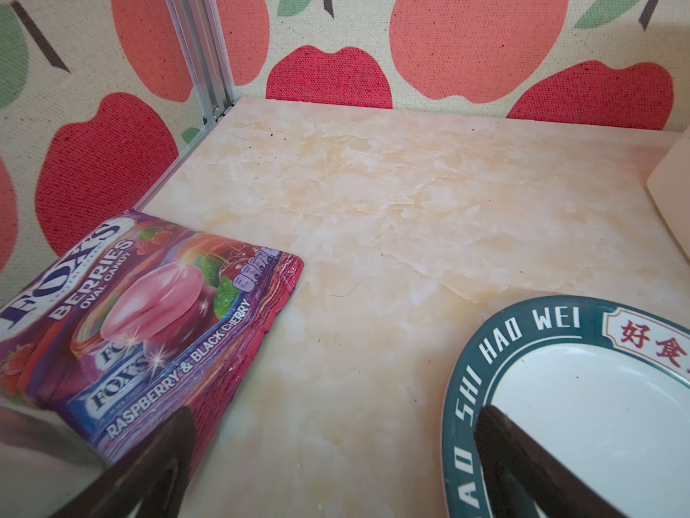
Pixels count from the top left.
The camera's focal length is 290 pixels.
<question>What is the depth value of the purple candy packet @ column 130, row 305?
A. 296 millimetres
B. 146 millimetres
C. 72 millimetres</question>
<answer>B</answer>
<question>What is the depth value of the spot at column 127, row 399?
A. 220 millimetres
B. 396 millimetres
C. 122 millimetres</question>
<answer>C</answer>
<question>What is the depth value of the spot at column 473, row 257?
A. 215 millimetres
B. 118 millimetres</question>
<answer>A</answer>
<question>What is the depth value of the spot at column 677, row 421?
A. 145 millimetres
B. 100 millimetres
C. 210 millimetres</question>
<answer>A</answer>
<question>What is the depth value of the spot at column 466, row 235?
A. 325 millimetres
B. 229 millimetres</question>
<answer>B</answer>
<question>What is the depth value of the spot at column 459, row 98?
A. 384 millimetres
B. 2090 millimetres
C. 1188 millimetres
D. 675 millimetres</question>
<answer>A</answer>
